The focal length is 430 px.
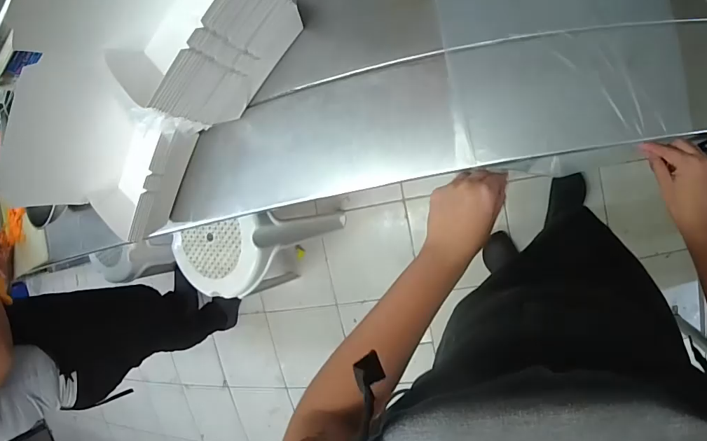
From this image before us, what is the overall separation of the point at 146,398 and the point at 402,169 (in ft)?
6.67

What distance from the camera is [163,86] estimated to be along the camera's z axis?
0.43 metres

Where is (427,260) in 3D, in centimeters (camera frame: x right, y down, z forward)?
(7.6, 4.1, 44.2)

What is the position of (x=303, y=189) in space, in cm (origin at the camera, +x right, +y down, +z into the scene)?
(-6.7, -4.0, 56.8)

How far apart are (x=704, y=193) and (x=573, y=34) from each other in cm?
24.3

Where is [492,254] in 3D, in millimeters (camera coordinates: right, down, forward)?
(393, 97, 1179)

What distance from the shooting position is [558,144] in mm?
443

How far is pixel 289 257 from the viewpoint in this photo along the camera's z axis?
4.925 ft

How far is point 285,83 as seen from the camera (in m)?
0.57

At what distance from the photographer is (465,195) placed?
450 millimetres

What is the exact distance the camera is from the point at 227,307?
161.0 centimetres

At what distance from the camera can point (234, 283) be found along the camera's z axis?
111.8 cm

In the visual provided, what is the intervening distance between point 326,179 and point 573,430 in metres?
0.43

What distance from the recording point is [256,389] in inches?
67.08

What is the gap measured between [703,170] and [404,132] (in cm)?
35.6

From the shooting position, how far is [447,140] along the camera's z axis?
0.49 m
